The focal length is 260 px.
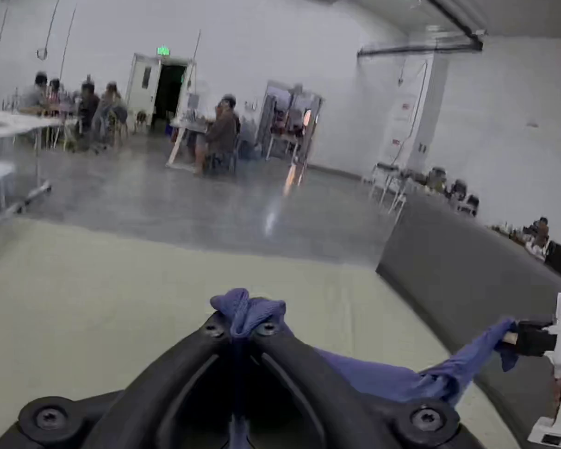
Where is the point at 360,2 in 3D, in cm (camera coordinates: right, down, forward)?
(265.8, -622.3, 562.6)

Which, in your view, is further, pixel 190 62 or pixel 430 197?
pixel 190 62

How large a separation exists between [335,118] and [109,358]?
7778 mm

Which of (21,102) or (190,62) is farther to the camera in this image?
(190,62)

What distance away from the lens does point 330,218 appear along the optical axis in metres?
3.915

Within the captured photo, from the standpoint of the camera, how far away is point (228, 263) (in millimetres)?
1143

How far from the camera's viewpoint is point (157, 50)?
194.87 inches

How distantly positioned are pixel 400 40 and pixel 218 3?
18.670 ft

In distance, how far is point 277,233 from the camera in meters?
2.870

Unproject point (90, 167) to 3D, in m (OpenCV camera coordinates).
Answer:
(-2.585, -0.738, 2.895)

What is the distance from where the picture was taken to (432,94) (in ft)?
20.979

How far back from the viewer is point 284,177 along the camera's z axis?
5634 millimetres

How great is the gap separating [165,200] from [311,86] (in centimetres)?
563.7

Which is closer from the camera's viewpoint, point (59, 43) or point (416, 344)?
point (416, 344)

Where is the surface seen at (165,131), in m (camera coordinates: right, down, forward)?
(-2.996, -2.442, 6.146)

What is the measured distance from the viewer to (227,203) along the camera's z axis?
324.3 cm

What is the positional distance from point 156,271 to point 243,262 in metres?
0.405

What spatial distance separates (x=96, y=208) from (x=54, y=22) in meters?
6.418

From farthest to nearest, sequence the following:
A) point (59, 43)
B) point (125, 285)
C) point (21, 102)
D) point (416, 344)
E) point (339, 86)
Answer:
point (339, 86), point (59, 43), point (21, 102), point (416, 344), point (125, 285)

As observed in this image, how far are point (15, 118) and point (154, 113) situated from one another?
4651mm

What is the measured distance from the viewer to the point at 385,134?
25.893 feet

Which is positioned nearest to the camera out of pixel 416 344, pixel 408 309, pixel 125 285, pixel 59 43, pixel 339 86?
pixel 125 285

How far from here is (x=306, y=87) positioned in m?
6.550
